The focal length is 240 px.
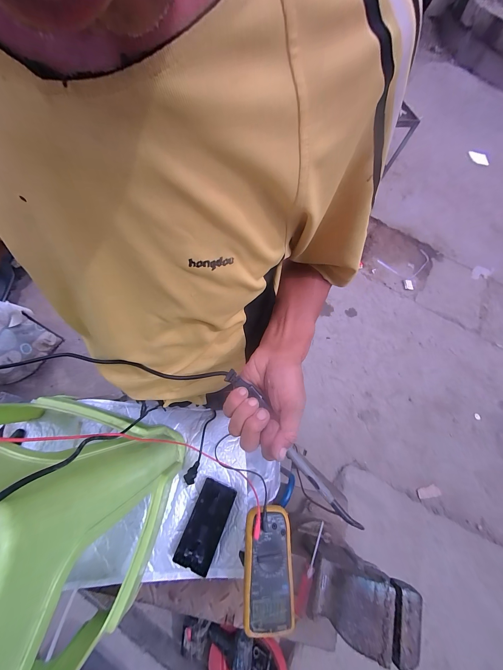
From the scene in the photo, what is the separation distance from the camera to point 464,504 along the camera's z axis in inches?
48.18

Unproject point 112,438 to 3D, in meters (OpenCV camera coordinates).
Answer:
(-0.206, 0.153, 0.358)

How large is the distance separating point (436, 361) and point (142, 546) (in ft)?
5.904

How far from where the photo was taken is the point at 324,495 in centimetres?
26.5

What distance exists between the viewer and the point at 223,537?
53.0cm

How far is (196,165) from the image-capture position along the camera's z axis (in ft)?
0.505

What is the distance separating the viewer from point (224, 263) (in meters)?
0.228

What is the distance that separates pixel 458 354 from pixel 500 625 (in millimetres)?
1258

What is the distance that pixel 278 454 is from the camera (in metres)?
0.261

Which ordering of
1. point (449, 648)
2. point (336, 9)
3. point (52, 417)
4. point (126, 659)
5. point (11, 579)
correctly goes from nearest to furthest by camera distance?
point (336, 9) < point (11, 579) < point (52, 417) < point (126, 659) < point (449, 648)

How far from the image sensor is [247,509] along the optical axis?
54.8cm

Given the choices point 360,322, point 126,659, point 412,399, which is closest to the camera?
point 126,659

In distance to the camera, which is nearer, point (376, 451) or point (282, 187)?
point (282, 187)

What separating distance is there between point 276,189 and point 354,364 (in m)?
1.499

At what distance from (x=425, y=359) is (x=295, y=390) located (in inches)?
65.49

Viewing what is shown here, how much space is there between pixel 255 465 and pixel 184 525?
197 millimetres

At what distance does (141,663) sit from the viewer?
0.706m

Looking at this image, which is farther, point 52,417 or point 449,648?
point 449,648

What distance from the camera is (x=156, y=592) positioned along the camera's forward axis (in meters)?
0.503

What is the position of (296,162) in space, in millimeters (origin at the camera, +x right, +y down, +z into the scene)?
(33, -126, 176)

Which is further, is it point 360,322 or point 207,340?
point 360,322

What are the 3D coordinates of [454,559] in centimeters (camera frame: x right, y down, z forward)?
(90.8, 100.7, 108.1)

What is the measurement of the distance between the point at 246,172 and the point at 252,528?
53.6cm
